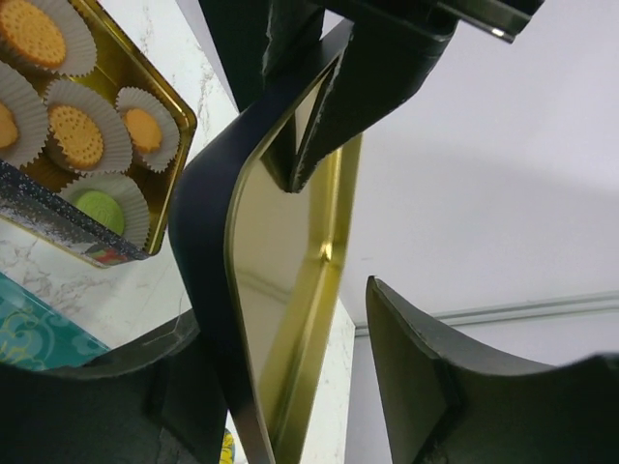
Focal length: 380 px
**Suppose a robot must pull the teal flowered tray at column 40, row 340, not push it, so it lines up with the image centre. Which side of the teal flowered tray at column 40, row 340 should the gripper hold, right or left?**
right

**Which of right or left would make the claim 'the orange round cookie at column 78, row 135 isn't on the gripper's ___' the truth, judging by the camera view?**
right

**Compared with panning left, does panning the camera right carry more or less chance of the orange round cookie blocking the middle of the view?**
less

